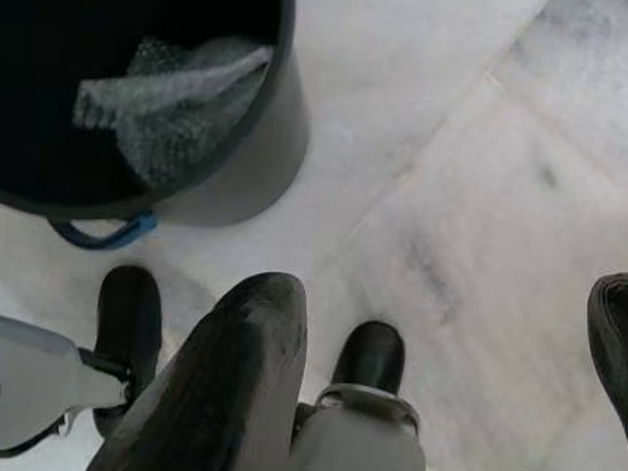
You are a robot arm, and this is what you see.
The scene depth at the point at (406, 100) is sixty-six centimetres.
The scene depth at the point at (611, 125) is sixty-three centimetres.
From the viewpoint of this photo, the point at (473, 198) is sixty-five centimetres away.
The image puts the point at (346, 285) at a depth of sixty-six centimetres.
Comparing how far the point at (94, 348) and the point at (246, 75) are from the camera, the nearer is the point at (246, 75).
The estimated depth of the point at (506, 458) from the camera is sixty-three centimetres.
